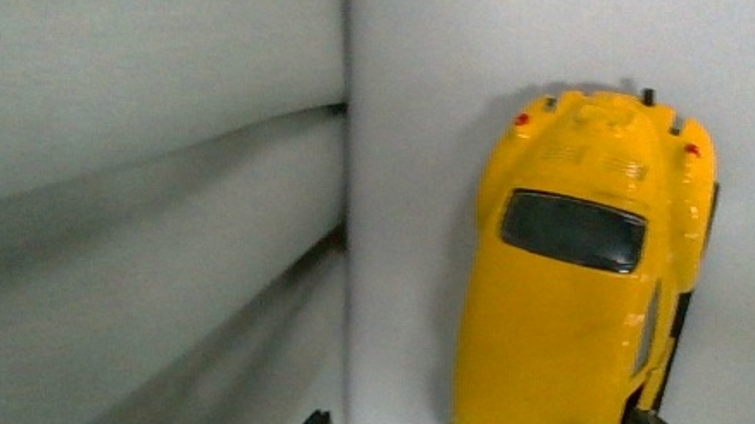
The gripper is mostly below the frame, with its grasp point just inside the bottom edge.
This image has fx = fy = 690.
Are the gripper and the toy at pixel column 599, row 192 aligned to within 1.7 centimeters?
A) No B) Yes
A)
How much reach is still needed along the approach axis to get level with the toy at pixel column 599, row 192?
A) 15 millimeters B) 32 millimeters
B)
